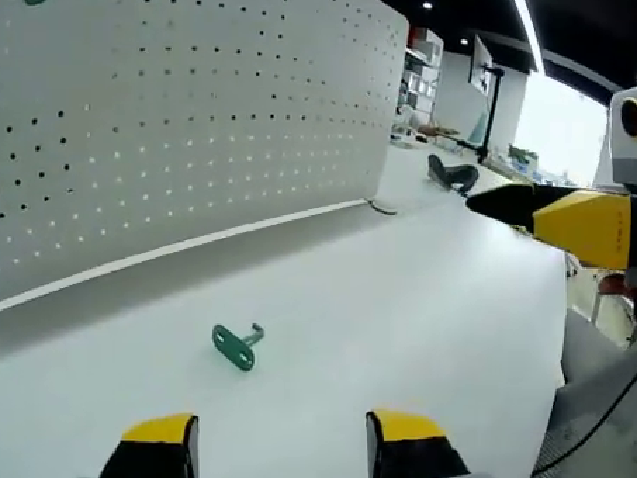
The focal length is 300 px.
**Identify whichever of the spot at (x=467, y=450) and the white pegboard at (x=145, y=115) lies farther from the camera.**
The white pegboard at (x=145, y=115) is farther.

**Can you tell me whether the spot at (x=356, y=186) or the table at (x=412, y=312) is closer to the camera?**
That would be the table at (x=412, y=312).

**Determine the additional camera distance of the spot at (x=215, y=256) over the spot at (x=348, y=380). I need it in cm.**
Roughly 11.4 cm.

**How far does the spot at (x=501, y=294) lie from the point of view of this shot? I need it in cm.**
Estimated at 37.3 cm.

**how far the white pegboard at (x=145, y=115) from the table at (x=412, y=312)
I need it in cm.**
Approximately 33.4 cm.

